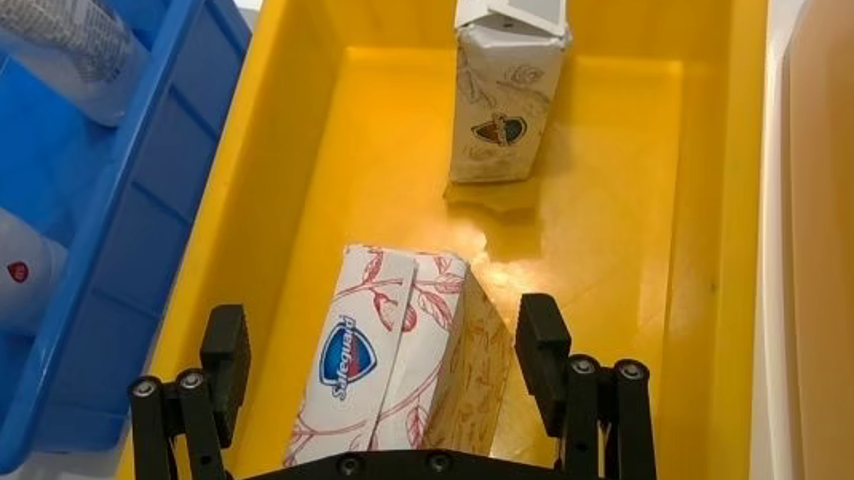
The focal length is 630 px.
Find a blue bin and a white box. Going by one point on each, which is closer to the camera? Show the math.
Blue bin: at (112, 182), depth ~ 24.1 cm
White box: at (510, 10), depth ~ 17.5 cm
Compare the depths: 17.5 < 24.1
Closer: white box
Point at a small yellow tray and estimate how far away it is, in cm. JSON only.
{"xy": [631, 225], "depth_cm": 26.2}
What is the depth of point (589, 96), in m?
0.284
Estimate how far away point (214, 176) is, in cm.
23.6
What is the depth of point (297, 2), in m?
0.262
